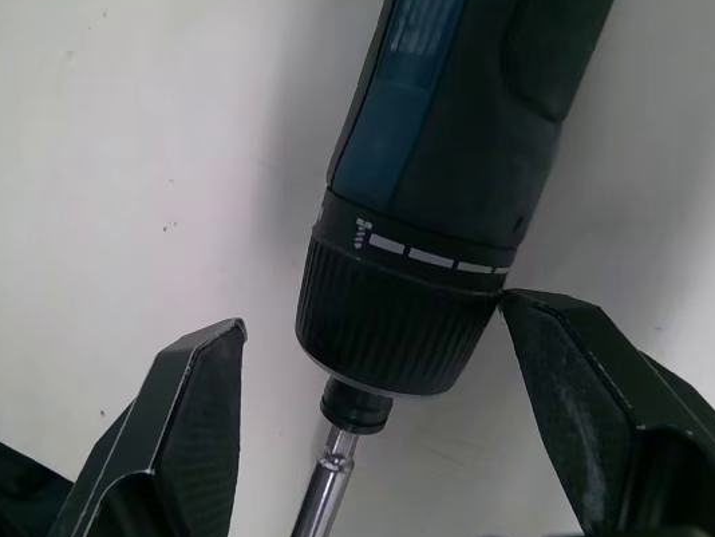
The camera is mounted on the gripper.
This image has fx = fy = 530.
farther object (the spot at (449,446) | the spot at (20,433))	spot at (20,433)
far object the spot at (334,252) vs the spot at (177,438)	spot at (334,252)
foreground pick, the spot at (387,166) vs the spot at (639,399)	spot at (639,399)
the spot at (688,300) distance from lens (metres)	0.110
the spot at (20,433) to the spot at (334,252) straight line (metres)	0.171
